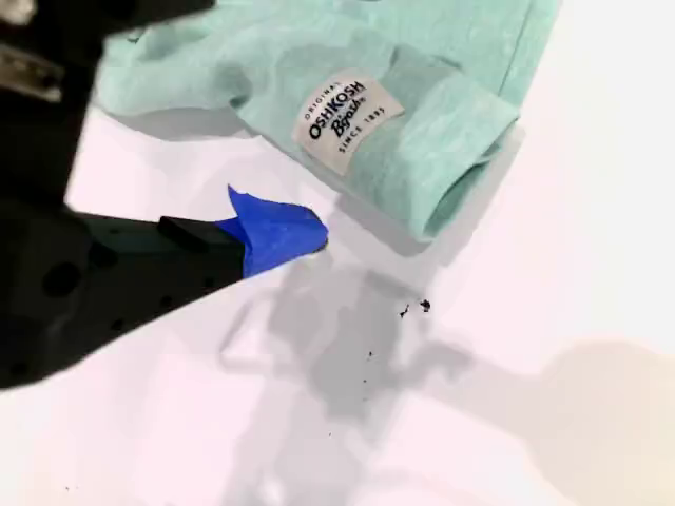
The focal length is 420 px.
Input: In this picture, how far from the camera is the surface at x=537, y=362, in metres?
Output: around 0.104m
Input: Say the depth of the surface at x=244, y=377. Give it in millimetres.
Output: around 161mm
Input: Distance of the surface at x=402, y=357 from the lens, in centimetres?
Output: around 12.5cm
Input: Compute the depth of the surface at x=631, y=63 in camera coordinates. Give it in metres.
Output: around 0.099m
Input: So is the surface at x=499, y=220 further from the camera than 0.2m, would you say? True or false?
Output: false
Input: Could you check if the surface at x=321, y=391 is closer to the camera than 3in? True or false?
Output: false
